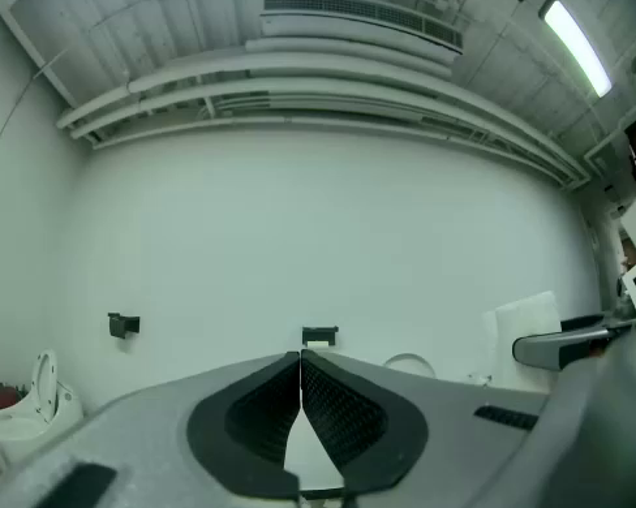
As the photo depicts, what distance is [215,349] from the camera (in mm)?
885

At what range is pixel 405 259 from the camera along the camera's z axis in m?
1.168

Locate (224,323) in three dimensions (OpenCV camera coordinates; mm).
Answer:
(-484, 373, 930)

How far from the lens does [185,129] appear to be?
1249 mm

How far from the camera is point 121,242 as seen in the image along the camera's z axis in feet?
3.104

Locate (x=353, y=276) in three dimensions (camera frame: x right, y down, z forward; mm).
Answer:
(200, 126, 1092)

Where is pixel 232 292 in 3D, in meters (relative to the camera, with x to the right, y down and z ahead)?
(-0.454, 0.209, 0.979)

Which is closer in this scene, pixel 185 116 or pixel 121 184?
pixel 121 184

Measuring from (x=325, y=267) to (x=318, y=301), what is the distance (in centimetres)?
18.8

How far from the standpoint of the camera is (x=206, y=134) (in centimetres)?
124.9

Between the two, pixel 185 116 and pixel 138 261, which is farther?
pixel 185 116

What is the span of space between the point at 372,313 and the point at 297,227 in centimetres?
63.7

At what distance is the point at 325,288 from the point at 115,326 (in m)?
1.235

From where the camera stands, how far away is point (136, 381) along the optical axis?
0.743 m

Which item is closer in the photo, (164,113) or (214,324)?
(214,324)

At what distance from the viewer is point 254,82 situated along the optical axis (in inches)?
38.48

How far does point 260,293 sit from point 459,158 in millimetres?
1999

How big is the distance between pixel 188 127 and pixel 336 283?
5.217ft

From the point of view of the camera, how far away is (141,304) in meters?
0.876

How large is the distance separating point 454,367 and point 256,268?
134.9 cm

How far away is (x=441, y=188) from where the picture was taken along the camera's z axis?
137.4 centimetres
